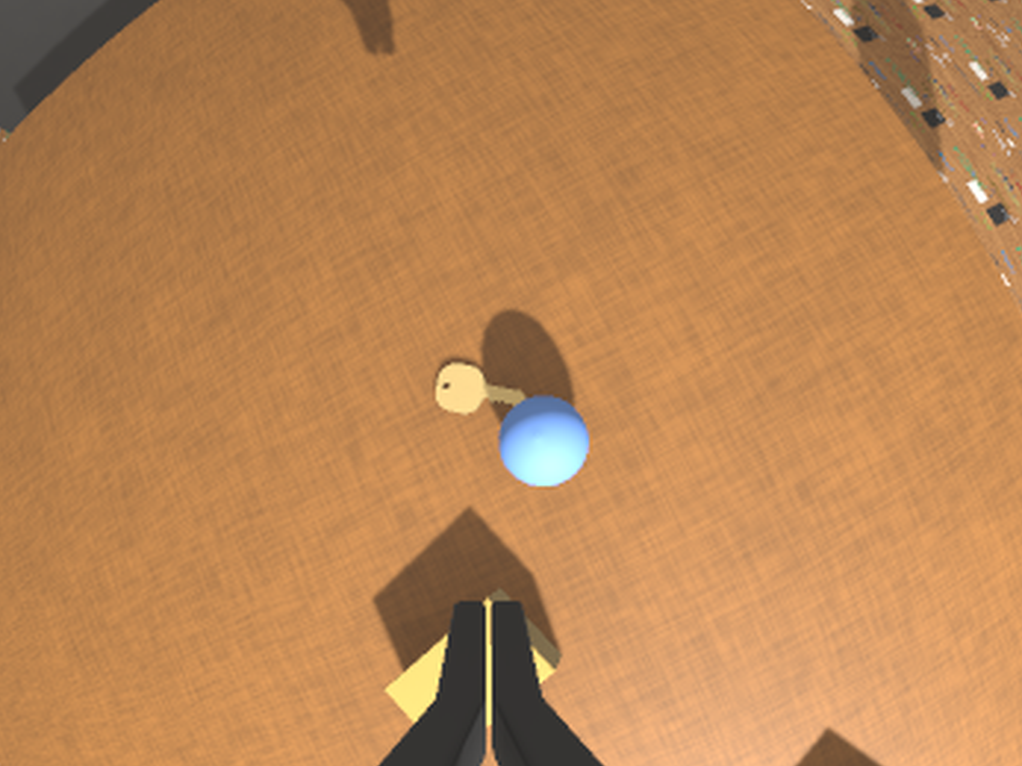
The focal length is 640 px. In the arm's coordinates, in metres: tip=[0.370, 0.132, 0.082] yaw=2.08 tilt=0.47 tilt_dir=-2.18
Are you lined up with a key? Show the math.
Key: pixel (469, 390)
Where the gripper would land: (566, 552)
Error right in the picture ~ -0.046 m
Error up in the picture ~ 0.080 m
Picture right, in the arm's axes = (cos(yaw), sin(yaw)) = (cos(2.08), sin(2.08)) = (-0.487, 0.873)
Picture up, in the arm's axes = (-sin(yaw), cos(yaw)) = (-0.873, -0.487)
Move = error right * picture right + error up * picture up = -0.046 * (-0.487, 0.873) + 0.080 * (-0.873, -0.487) = (-0.047, -0.079) m
Goal = tip + move = (0.370, 0.132) + (-0.047, -0.079) = (0.323, 0.053) m
Distance to move = sqrt((-0.047)**2 + (-0.079)**2) = 0.092 m
Lined up (within 0.02 m)? 0.092 >= 0.02, so no
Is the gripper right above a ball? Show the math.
Ball: pixel (543, 440)
Where the gripper would land: (566, 552)
Error right in the picture ~ -0.005 m
Error up in the picture ~ 0.050 m
Picture right, in the arm's axes = (cos(yaw), sin(yaw)) = (cos(2.08), sin(2.08)) = (-0.487, 0.873)
Picture up, in the arm's axes = (-sin(yaw), cos(yaw)) = (-0.873, -0.487)
Move = error right * picture right + error up * picture up = -0.005 * (-0.487, 0.873) + 0.050 * (-0.873, -0.487) = (-0.041, -0.029) m
Goal = tip + move = (0.370, 0.132) + (-0.041, -0.029) = (0.329, 0.103) m
Distance to move = sqrt((-0.041)**2 + (-0.029)**2) = 0.050 m
Lined up (within 0.02 m)? 0.050 >= 0.02, so no
